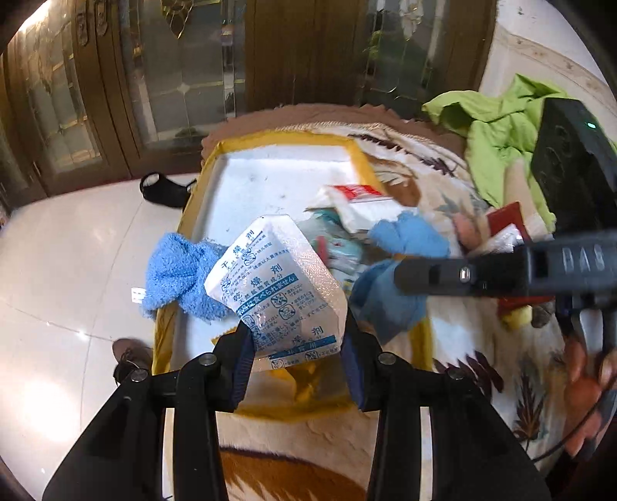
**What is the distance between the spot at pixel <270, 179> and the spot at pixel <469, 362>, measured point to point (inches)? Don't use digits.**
twelve inches

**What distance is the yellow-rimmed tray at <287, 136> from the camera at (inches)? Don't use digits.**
eleven inches

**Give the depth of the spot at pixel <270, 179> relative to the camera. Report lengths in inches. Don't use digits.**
eleven inches

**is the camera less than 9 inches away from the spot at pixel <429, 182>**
nope

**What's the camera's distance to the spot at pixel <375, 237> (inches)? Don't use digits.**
five inches

